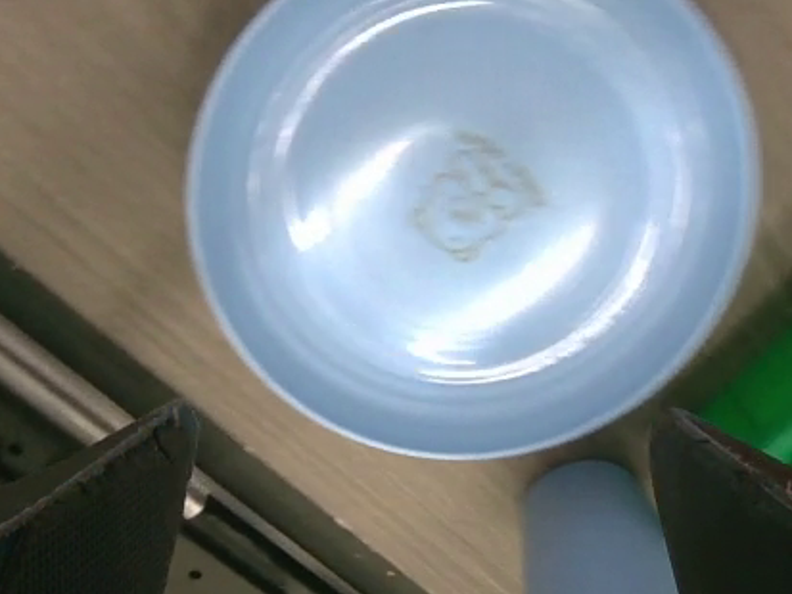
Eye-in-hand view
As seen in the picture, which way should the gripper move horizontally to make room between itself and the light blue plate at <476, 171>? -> left
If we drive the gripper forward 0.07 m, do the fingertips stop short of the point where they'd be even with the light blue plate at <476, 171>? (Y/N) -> Y
